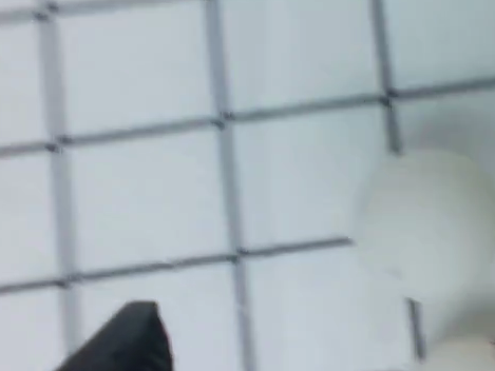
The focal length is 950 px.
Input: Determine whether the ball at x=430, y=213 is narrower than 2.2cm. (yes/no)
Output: No
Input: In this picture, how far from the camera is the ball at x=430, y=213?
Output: 24.3cm
